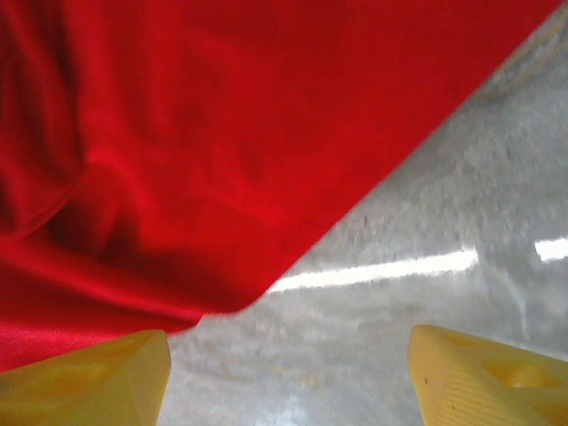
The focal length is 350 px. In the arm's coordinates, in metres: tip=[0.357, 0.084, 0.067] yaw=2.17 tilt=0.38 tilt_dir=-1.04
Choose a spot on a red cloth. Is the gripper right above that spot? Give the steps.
Red cloth: pixel (186, 141)
Spot straight below the gripper: (336, 252)
Error right in the picture: about -0.058 m
Error up in the picture: about 0.042 m
Picture right, in the arm's axes = (cos(yaw), sin(yaw)) = (cos(2.17), sin(2.17)) = (-0.564, 0.826)
Picture up, in the arm's axes = (-sin(yaw), cos(yaw)) = (-0.826, -0.564)
Move = error right * picture right + error up * picture up = -0.058 * (-0.564, 0.826) + 0.042 * (-0.826, -0.564) = (-0.002, -0.072) m
Goal = tip + move = (0.357, 0.084) + (-0.002, -0.072) = (0.355, 0.012) m
Distance to move = sqrt((-0.002)^2 + (-0.072)^2) = 0.072 m
Lined up (within 0.02 m)? 0.072 >= 0.02, so no
